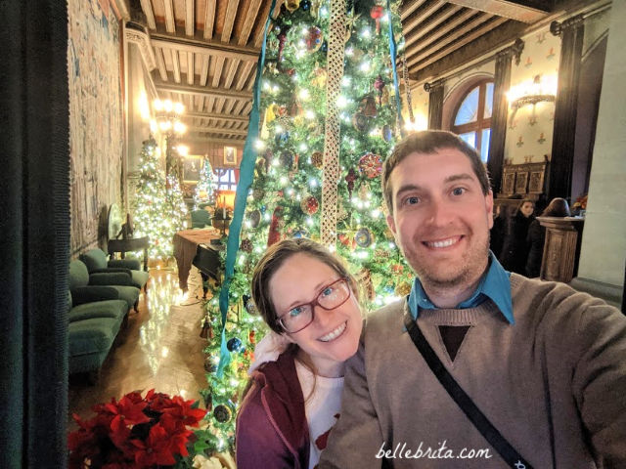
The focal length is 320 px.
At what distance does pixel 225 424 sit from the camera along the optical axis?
220cm

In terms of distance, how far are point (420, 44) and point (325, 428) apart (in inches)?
346

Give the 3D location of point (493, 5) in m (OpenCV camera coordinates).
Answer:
(3.04, -3.86, 5.44)

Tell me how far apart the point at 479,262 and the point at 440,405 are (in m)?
0.46

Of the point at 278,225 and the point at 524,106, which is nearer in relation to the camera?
the point at 278,225

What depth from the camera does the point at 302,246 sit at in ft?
4.17

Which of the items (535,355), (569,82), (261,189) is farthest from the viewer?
(569,82)

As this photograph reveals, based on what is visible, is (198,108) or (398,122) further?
(198,108)

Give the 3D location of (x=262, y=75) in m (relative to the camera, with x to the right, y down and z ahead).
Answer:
(-0.34, -1.06, 2.16)

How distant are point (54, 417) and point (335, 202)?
176 centimetres

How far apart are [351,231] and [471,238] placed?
1266mm

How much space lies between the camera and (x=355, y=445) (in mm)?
938

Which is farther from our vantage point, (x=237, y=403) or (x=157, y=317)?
(x=157, y=317)

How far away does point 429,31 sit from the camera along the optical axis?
7.26 metres

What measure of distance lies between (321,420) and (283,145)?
5.42ft

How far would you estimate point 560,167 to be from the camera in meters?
5.80

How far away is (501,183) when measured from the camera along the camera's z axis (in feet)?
22.7

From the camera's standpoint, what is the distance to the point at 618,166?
3719mm

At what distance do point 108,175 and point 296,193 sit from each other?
5044 millimetres

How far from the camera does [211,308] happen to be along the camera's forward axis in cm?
252

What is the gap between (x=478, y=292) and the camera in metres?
1.01

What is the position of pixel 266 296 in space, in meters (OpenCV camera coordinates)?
(-0.17, 0.23, 1.20)

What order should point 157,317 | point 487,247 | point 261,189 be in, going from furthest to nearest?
1. point 157,317
2. point 261,189
3. point 487,247
